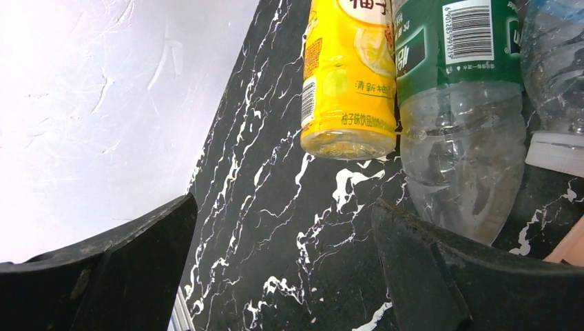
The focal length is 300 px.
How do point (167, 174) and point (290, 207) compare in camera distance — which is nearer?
point (290, 207)

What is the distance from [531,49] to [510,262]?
114mm

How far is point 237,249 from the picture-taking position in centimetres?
38.7

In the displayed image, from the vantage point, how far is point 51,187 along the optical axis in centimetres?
45.1

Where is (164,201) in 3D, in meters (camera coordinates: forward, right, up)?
(0.571, -0.234, -0.063)

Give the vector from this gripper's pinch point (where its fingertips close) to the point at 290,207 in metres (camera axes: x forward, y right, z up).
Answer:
(0.168, 0.006, -0.023)

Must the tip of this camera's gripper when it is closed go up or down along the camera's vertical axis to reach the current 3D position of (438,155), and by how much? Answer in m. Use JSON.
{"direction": "up", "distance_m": 0.025}

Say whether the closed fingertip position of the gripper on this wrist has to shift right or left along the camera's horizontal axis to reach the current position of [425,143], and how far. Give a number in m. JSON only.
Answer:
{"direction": "right", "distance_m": 0.076}

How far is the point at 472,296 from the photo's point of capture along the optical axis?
0.220 ft

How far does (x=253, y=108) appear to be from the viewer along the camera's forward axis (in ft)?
1.245

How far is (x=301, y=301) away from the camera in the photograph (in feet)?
0.976

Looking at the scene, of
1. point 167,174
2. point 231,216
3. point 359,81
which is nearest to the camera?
point 359,81

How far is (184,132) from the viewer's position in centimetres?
49.7

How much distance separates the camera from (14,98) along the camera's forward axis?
0.358 metres

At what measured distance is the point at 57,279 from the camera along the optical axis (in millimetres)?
62

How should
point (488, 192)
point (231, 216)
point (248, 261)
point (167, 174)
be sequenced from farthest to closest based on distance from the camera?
point (167, 174) → point (231, 216) → point (248, 261) → point (488, 192)

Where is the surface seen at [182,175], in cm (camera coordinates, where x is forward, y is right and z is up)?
(52.9, -18.5, -1.3)

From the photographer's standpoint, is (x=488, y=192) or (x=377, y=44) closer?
(x=488, y=192)

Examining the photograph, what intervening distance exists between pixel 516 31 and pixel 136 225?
19.3 cm

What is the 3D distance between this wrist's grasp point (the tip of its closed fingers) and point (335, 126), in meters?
0.069

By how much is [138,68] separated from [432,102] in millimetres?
387

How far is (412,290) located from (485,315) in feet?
0.127

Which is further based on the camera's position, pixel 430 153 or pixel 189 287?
pixel 189 287

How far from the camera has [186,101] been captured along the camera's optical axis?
0.464 meters

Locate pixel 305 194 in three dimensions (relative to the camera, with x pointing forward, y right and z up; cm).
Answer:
(30.2, 1.9, -2.6)

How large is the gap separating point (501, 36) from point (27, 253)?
0.686 meters

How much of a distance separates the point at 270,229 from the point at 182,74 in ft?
0.869
